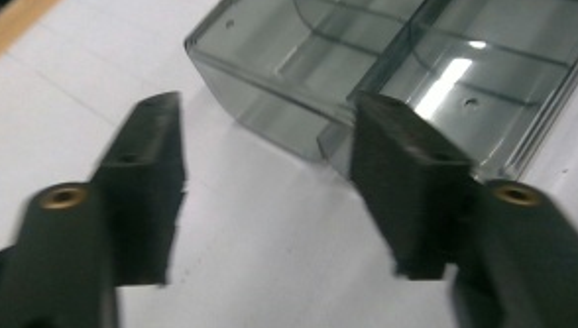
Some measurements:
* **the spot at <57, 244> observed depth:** 0.063 m.
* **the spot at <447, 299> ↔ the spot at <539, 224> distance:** 0.079 m.
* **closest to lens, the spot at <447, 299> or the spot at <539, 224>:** The spot at <539, 224>.
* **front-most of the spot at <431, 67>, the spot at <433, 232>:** The spot at <433, 232>.
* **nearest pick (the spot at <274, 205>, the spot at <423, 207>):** The spot at <423, 207>.
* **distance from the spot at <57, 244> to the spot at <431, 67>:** 0.166 m.
